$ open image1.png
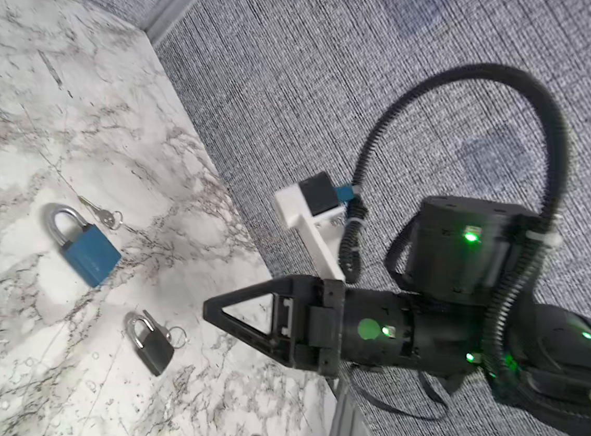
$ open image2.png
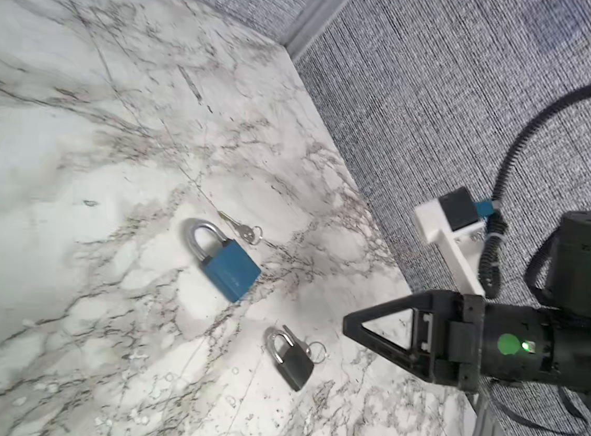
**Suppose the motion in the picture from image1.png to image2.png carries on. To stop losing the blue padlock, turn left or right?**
right

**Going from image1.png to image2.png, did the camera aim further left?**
yes

